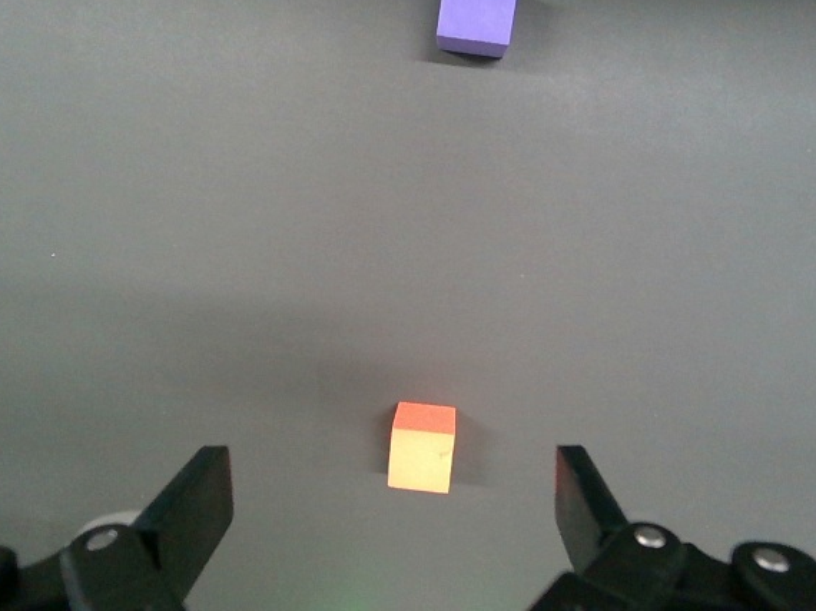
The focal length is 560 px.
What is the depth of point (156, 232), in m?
0.57
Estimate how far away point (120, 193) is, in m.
0.56
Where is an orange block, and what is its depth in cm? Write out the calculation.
Position in the image: (423, 447)
Opposite edges: (417, 490), (426, 404)
Size in pixels = √((426 - 417)² + (490 - 404)²) = 86 px
Physical size ≈ 8.2 cm
Distance = focal length × physical size / size in pixels = 560 × 8.2 / 86 = 53.4 cm
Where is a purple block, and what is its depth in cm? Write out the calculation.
Position in the image: (480, 9)
Opposite edges: (439, 4), (514, 14)
Size in pixels = √((514 - 439)² + (14 - 4)²) = 76 px
Physical size ≈ 6.2 cm
Distance = focal length × physical size / size in pixels = 560 × 6.2 / 76 = 45.7 cm
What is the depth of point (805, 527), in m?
0.57
